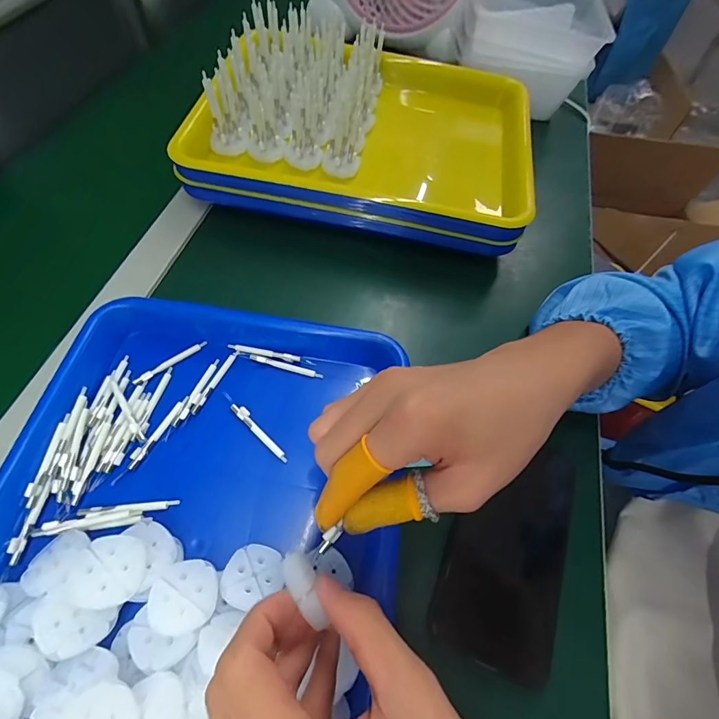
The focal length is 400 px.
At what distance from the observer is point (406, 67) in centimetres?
42.4

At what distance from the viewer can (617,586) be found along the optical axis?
325 millimetres

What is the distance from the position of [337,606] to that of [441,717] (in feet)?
0.183

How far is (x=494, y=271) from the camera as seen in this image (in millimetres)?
395

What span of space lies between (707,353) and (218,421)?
35.6cm

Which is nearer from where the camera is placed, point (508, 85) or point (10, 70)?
point (508, 85)

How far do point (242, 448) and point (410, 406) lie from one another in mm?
159

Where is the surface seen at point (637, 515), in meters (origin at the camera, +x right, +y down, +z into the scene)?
(0.245, 0.138, 0.350)

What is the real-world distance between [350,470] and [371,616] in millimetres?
64

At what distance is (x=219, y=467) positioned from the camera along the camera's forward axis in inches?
10.82

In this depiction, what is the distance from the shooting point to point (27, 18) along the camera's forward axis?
1.137 meters

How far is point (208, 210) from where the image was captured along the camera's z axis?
378 millimetres

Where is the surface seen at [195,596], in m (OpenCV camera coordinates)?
(-0.089, 0.129, 0.215)

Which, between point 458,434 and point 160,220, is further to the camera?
point 160,220

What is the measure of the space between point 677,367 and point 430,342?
19.1 centimetres

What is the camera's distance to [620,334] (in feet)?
0.843

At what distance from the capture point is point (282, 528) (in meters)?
0.261

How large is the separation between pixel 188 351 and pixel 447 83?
15.49 inches

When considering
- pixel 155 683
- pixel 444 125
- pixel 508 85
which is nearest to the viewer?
pixel 155 683

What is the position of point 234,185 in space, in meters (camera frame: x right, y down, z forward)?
(-0.111, -0.154, 0.349)

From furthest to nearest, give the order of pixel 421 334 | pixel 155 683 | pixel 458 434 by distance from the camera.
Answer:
pixel 421 334 > pixel 155 683 > pixel 458 434

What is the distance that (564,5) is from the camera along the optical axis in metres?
0.438

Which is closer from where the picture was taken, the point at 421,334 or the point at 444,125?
the point at 421,334
